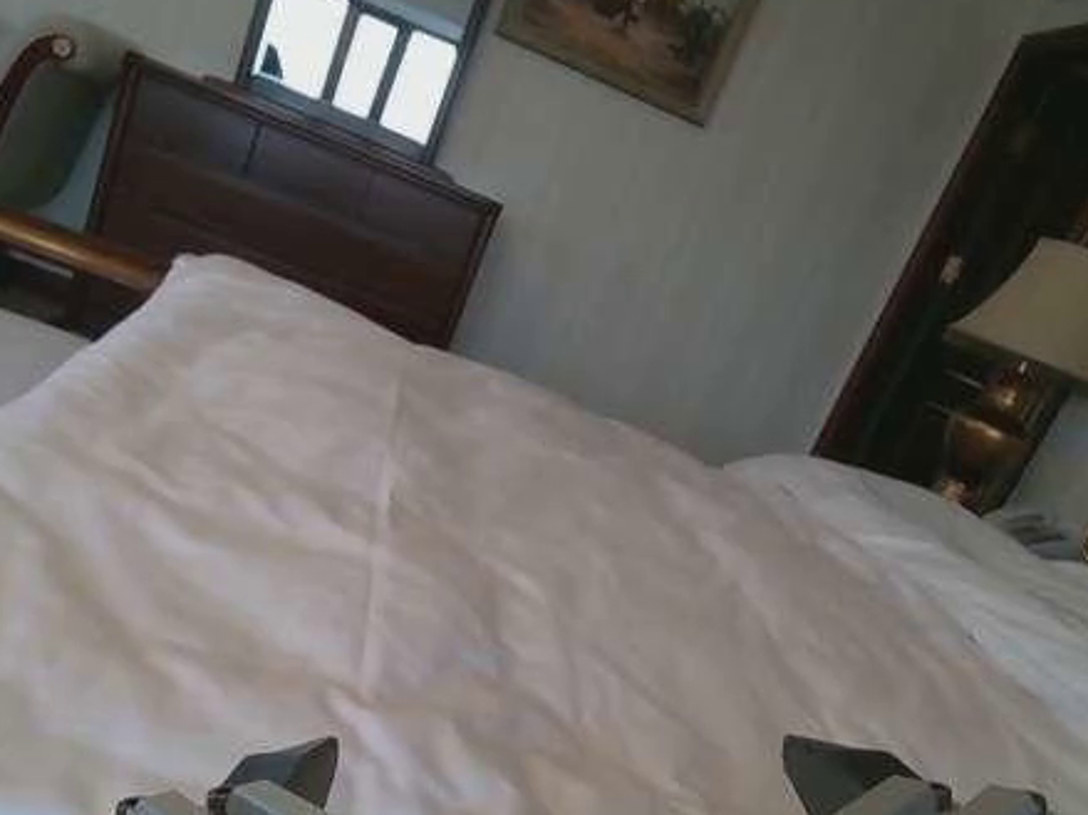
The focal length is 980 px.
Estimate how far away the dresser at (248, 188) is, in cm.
285.2
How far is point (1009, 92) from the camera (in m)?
3.425
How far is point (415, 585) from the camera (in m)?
0.643
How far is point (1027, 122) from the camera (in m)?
3.445
